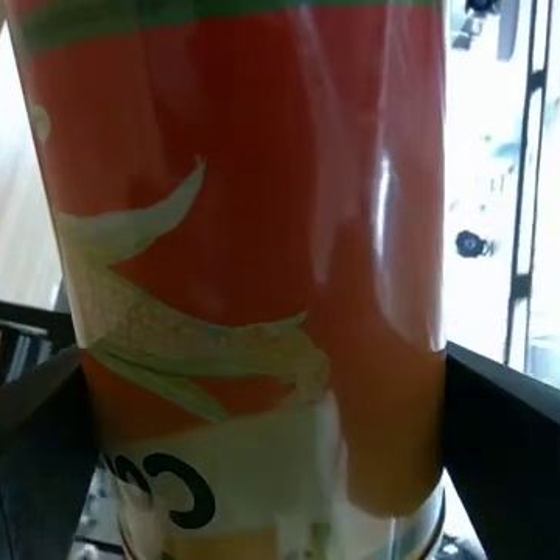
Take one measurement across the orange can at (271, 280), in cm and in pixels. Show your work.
Real span ≈ 5.5 cm
Opposite edges: (67, 280), (441, 280)
Span in the image = 441 - 67 = 374 px
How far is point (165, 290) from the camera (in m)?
0.07
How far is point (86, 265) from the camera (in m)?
0.07
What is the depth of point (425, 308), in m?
0.07
